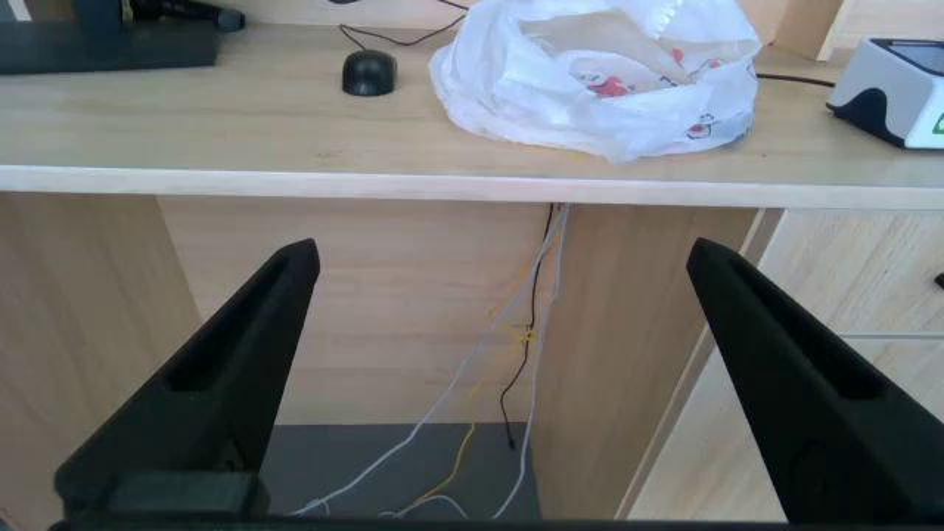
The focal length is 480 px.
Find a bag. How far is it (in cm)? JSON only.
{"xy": [611, 78], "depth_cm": 48.2}
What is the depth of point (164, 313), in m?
0.84
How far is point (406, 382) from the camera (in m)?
1.11
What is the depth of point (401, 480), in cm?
108.7
